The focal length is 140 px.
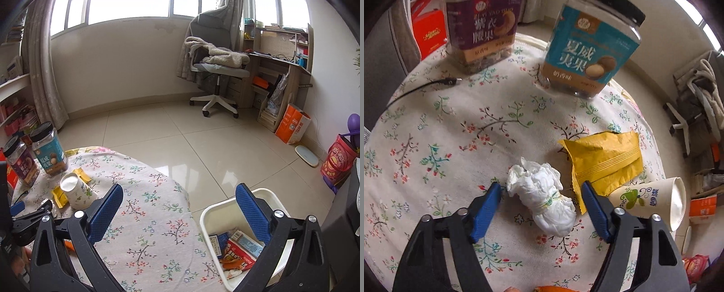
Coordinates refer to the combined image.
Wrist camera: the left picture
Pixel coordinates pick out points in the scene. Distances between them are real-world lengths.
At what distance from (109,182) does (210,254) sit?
290mm

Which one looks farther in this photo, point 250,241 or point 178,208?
point 250,241

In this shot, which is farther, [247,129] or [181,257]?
[247,129]

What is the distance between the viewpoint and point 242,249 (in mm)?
304

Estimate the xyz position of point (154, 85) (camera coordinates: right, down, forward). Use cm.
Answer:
(-29.3, -69.1, 144.9)

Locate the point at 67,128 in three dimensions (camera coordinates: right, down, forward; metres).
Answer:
(-1.180, -0.193, 1.098)

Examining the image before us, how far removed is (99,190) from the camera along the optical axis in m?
0.302

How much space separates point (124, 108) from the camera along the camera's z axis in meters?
1.431

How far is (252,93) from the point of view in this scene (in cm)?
151.3

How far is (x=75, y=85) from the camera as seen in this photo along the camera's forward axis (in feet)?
3.507

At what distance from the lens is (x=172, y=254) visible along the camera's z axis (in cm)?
19.7

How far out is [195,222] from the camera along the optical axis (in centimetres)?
26.3

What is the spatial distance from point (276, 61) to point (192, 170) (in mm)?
1339

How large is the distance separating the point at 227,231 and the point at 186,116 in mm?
1058

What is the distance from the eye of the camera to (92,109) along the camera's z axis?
1311mm

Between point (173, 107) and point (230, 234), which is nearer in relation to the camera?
point (230, 234)

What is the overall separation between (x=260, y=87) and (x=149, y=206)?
1.685 m
